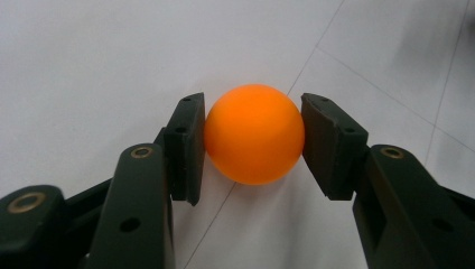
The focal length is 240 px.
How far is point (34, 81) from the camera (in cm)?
11.0
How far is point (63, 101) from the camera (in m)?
0.110
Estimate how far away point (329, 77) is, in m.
0.150
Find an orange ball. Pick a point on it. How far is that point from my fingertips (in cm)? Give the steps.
Where the fingertips would meet: pixel (248, 124), depth ≈ 10.8 cm
Orange ball: pixel (254, 131), depth ≈ 7.5 cm
Forward = object depth - fingertip depth = 7.5 - 10.8 = -3.3 cm
Right of the fingertips ≈ 0.1 cm
Down from the fingertips ≈ 0.4 cm
Distance = sqrt(forward^2 + right^2 + down^2) = sqrt((-3.3)^2 + 0.1^2 + 0.4^2) = 3.3 cm
